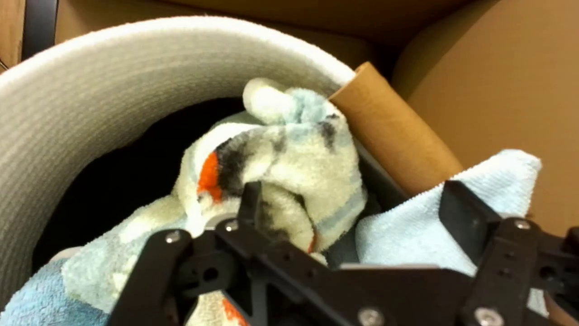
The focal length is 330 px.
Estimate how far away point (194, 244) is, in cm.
11.2
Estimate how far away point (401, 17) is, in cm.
41.1
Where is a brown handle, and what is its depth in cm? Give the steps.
Location: (393, 131)
Opposite edges: (346, 84), (437, 183)
Span in the image = sqrt((437 - 346)**2 + (183 - 84)**2) = 134 px
Physical span ~ 6.3 cm
Depth = focal length * physical span / span in the image = 330 * 6.3 / 134 = 15.5 cm
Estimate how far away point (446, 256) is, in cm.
15.2
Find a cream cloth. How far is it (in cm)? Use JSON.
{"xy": [312, 154], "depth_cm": 15.3}
